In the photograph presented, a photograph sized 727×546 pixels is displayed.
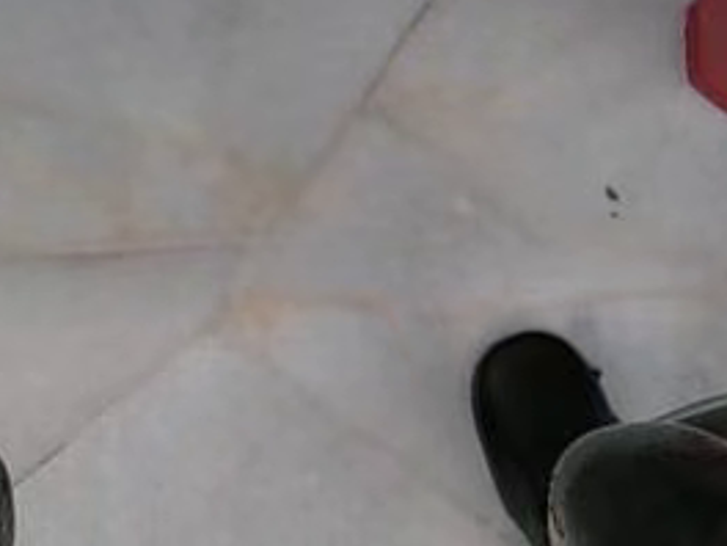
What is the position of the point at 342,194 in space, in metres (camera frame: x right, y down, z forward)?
(-0.013, -0.043, 0.644)

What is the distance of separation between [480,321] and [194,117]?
199mm

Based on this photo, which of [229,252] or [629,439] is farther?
[229,252]

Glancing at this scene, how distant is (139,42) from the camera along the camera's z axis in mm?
650

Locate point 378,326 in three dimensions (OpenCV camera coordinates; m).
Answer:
(0.008, 0.031, 0.640)

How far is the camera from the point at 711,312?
640 millimetres

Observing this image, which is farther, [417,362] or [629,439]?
[417,362]

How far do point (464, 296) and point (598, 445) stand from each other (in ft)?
1.762

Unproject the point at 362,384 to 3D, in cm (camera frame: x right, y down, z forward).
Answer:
(-0.1, 6.4, 63.8)

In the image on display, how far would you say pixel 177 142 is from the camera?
647mm

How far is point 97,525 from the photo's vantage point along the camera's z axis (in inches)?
25.07

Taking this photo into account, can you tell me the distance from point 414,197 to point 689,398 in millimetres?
187

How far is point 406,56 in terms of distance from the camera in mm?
647

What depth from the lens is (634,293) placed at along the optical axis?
2.100 ft

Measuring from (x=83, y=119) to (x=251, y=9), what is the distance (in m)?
0.114

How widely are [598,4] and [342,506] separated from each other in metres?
0.307

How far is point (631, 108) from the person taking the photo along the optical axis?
645 millimetres

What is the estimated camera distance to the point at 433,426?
2.087 ft

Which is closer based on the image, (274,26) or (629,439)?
(629,439)

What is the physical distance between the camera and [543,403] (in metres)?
0.606

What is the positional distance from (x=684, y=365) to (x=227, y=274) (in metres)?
0.257
